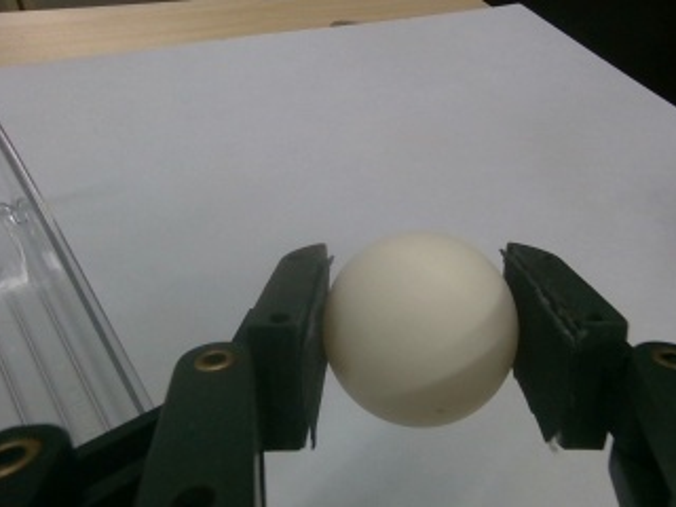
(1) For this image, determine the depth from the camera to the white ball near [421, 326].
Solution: 6.8 centimetres.
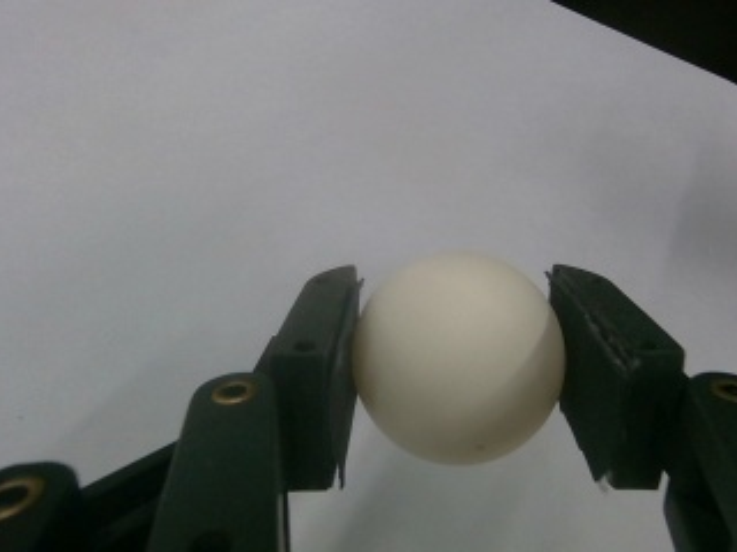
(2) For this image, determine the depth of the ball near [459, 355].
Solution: 6.9 centimetres.
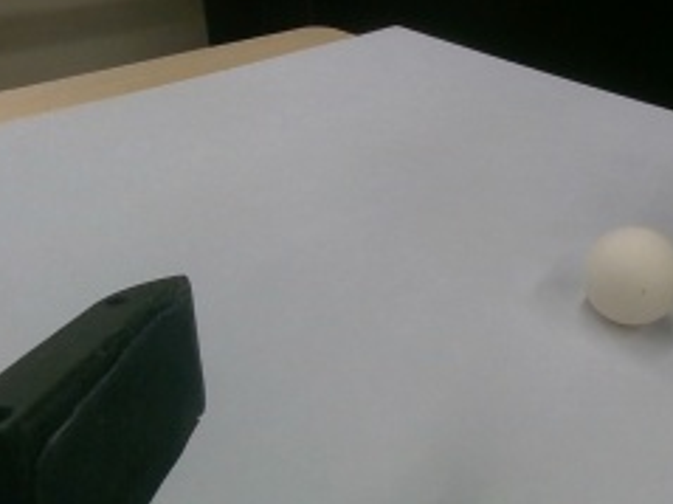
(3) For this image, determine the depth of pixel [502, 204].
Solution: 32.3 centimetres.
